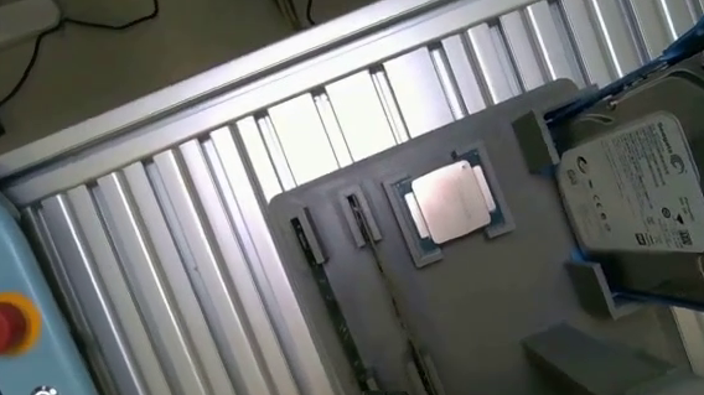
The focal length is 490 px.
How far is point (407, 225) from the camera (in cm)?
29.7
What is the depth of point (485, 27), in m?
0.309
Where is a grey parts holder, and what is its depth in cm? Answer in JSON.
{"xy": [491, 290], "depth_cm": 30.9}
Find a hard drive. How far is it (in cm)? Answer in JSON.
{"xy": [651, 171], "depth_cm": 20.8}
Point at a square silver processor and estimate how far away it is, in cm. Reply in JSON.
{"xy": [450, 202], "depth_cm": 29.3}
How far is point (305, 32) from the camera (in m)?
0.311
